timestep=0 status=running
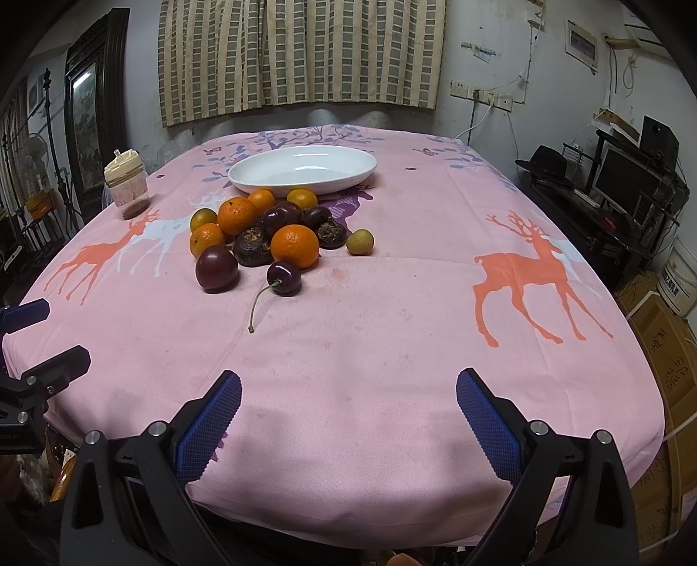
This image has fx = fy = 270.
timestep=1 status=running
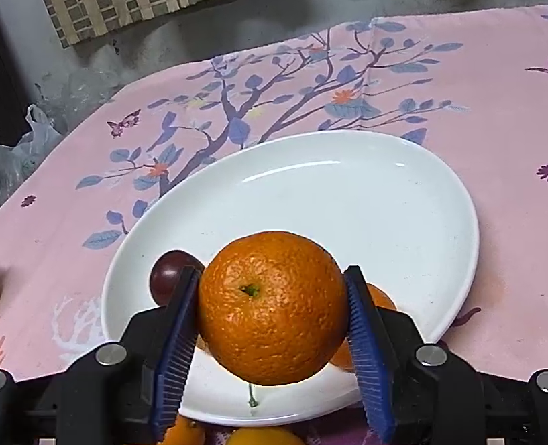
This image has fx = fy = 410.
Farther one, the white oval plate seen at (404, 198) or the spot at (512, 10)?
spot at (512, 10)
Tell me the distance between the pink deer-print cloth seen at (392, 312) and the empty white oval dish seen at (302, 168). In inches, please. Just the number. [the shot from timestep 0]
15.1
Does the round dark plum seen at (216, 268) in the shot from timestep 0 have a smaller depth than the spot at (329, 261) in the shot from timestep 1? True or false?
false
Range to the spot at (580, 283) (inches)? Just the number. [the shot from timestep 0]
9.4
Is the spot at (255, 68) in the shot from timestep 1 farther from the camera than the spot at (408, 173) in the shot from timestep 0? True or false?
true
